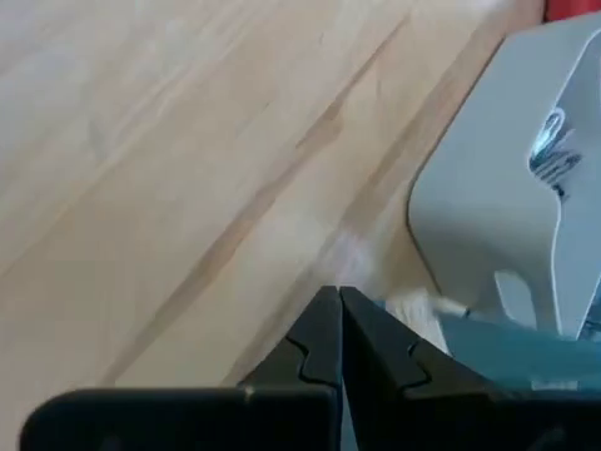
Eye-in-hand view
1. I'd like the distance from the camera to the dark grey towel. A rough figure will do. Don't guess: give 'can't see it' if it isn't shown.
can't see it
